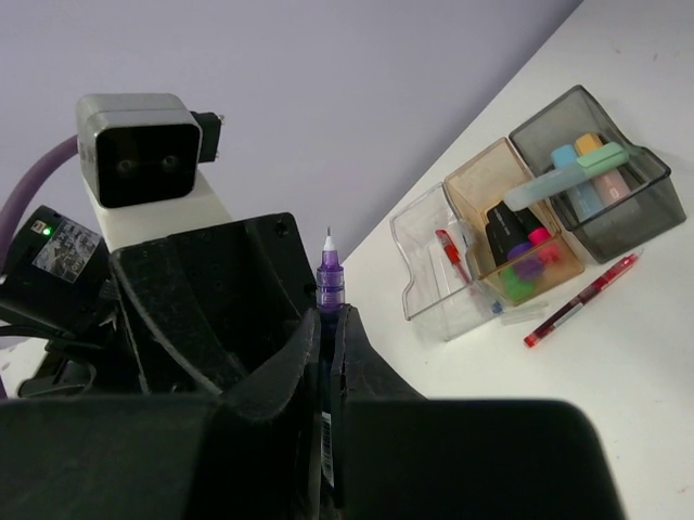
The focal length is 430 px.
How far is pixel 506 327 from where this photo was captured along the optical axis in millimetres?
408

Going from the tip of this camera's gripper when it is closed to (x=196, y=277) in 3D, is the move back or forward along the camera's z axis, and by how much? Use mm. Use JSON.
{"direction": "forward", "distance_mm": 25}

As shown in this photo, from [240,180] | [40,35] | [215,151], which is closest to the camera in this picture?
[215,151]

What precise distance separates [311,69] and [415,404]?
586 millimetres

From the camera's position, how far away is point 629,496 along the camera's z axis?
27.7 centimetres

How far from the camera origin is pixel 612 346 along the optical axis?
33.2 centimetres

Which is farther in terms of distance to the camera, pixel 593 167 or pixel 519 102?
pixel 519 102

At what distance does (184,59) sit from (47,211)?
14.32 inches

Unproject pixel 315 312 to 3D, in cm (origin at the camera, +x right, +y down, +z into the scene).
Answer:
(-1.1, 1.6, 13.8)

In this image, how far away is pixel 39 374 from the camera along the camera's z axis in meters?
0.28

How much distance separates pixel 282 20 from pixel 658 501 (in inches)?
22.85

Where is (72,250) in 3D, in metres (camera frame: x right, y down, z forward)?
(-0.143, -0.006, 0.218)

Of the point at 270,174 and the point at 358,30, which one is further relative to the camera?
the point at 270,174

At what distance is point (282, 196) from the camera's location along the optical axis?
62.9 cm

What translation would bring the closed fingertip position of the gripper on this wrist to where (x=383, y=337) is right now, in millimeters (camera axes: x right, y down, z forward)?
(47, 71, 374)

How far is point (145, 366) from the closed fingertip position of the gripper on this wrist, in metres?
0.08

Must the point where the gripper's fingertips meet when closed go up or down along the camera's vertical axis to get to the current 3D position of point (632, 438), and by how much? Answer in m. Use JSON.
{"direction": "down", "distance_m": 0.102}

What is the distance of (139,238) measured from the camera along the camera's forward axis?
18.0cm

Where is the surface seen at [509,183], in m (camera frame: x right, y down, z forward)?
(0.181, -0.090, 0.483)

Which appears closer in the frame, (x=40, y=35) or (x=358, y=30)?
(x=40, y=35)

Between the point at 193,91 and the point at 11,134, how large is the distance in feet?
0.69

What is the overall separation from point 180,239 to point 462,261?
373 millimetres

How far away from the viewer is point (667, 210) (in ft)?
1.08

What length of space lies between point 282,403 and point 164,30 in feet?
1.80

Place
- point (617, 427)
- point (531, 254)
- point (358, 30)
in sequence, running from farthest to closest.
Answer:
point (358, 30) → point (531, 254) → point (617, 427)

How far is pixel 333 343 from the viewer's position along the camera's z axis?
108 millimetres

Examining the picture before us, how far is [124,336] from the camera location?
0.833 ft
